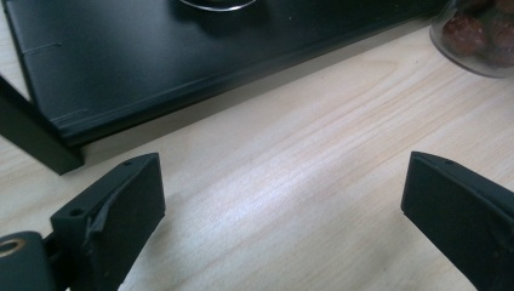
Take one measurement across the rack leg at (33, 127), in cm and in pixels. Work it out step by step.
True size ≈ 1.2 cm
Edges: (17, 145), (43, 118)
Size in pixels = √((43 − 17)² + (145 − 118)²) = 37 px
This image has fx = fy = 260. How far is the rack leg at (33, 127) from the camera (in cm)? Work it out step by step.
Depth = focal length × true size ÷ size in pixels = 260 × 1.2 ÷ 37 = 8.4 cm
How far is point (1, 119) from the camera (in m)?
0.077
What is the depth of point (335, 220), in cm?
11.3
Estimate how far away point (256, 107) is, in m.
0.139
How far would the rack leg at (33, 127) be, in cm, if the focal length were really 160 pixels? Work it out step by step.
Depth = focal length × true size ÷ size in pixels = 160 × 1.2 ÷ 37 = 5.2 cm
